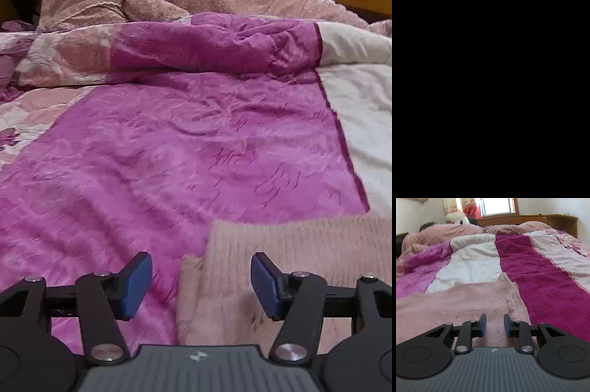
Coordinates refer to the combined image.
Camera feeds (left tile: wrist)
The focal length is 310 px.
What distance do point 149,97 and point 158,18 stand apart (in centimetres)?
33.5

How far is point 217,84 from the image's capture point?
0.48 metres

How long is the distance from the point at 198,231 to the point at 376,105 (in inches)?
15.56

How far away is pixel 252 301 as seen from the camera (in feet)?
0.57

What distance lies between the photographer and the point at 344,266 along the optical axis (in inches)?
8.13

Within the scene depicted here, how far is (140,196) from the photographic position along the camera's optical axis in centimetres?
28.0

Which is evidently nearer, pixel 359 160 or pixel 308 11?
pixel 359 160

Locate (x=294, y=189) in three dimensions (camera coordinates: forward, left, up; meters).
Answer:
(0.291, -0.094, 0.006)

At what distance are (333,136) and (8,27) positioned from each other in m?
1.26

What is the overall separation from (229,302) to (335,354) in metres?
0.12

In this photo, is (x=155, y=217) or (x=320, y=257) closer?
(x=320, y=257)

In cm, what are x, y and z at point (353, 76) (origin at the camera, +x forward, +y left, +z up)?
(48.2, -28.5, 21.4)

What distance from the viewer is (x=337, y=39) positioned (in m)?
0.49

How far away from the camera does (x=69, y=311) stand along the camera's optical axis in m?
0.09

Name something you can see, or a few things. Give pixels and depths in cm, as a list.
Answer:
- pale pink knitted garment (367, 266): 20.5 cm

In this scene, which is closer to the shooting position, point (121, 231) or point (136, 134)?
point (121, 231)

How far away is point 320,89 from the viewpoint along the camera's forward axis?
0.49 m

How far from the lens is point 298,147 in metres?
0.35
